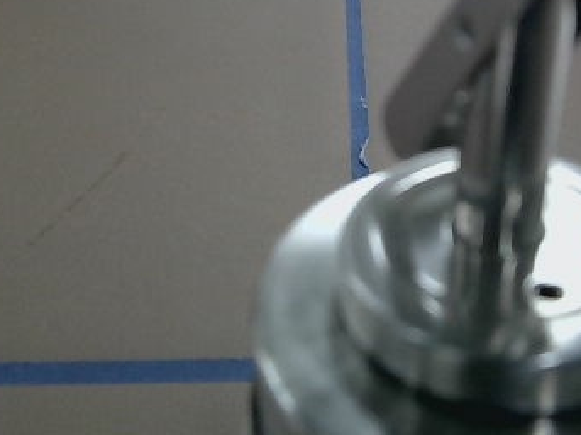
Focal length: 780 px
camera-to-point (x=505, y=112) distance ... 5.6 in
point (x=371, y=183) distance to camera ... 7.7 in
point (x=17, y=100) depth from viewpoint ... 16.7 in
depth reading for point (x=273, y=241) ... 13.5 in
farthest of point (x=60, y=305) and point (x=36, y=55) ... Point (x=36, y=55)
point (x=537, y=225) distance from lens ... 6.3 in
